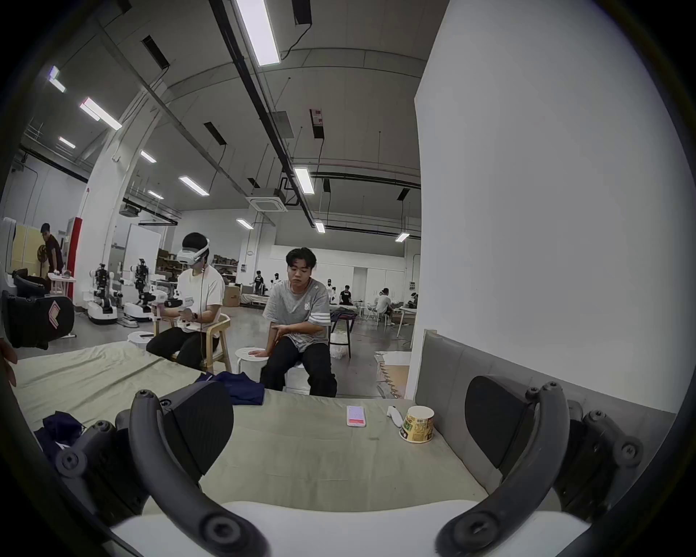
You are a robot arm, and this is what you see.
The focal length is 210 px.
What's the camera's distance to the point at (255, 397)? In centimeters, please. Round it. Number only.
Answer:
75
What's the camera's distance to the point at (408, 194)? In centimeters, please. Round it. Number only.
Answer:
789
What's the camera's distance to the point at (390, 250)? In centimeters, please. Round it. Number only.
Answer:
904
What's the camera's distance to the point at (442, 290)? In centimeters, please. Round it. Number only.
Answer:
104
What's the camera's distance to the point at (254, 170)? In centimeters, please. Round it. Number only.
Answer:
672
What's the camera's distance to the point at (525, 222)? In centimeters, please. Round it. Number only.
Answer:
45
